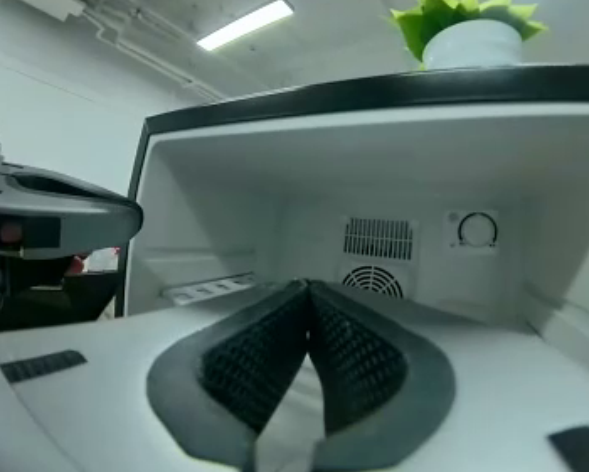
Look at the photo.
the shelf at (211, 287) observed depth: 12 inches.
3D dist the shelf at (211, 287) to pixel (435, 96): 12 inches.
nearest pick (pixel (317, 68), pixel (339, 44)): Pixel (339, 44).
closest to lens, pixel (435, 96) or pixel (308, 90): Pixel (435, 96).
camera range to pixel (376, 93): 5 inches.
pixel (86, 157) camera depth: 97 inches.
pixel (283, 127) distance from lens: 6 inches.
